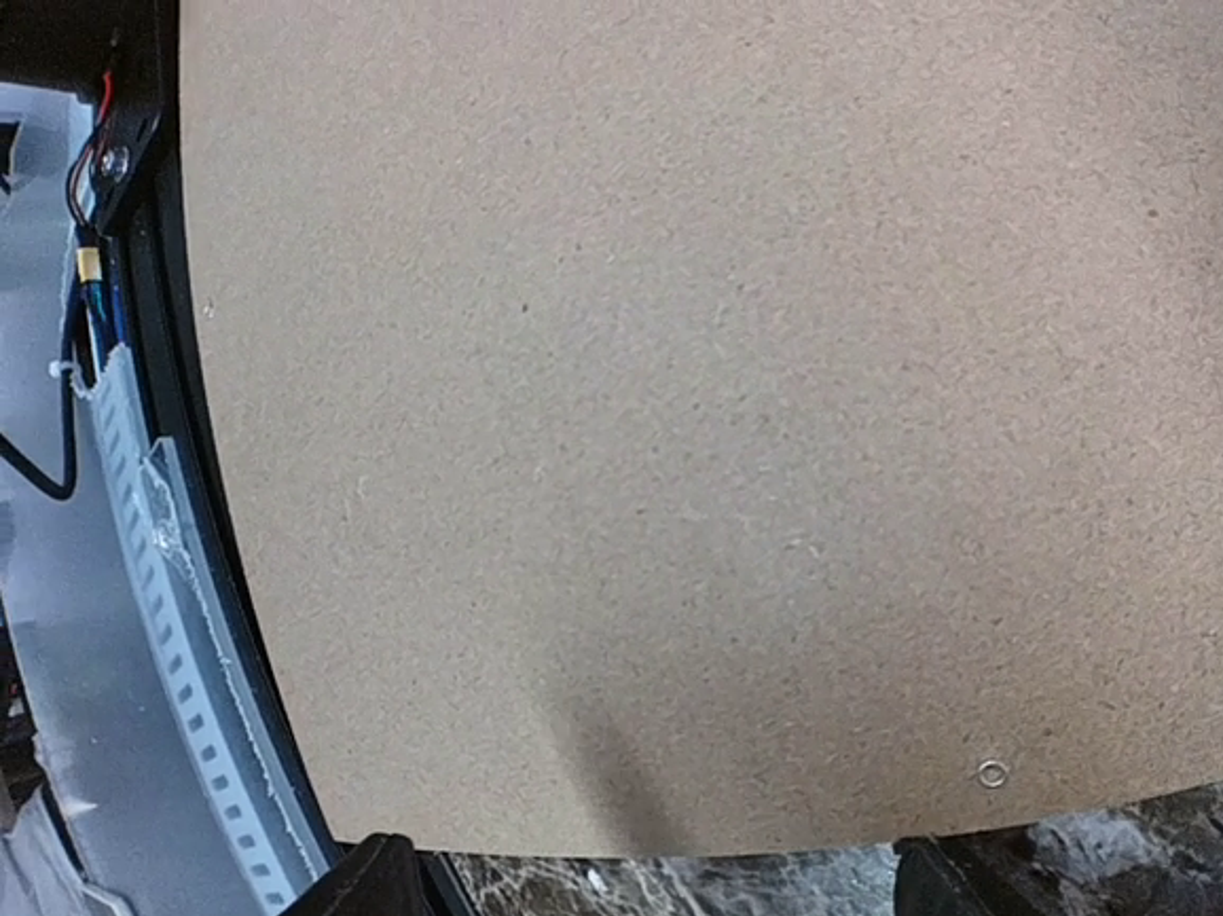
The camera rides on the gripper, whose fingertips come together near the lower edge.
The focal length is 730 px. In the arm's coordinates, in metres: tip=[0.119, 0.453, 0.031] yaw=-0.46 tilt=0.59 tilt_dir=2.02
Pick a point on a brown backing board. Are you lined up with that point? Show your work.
Brown backing board: at (764, 417)
Where the gripper would land: (710, 824)
Offset right in the image ~ 0.009 m
Offset up in the image ~ 0.063 m
Image right, in the arm's axes = (cos(yaw), sin(yaw)) = (cos(-0.46), sin(-0.46)) = (0.896, -0.444)
Image up, in the arm's axes = (-sin(yaw), cos(yaw)) = (0.444, 0.896)
Move = offset right * image right + offset up * image up = 0.009 * (0.896, -0.444) + 0.063 * (0.444, 0.896) = (0.036, 0.052) m
New position = tip + move = (0.119, 0.453) + (0.036, 0.052) = (0.155, 0.505) m
Length of the move = sqrt(0.036**2 + 0.052**2) = 0.063 m
Lined up (within 0.02 m)? 0.063 >= 0.02, so no
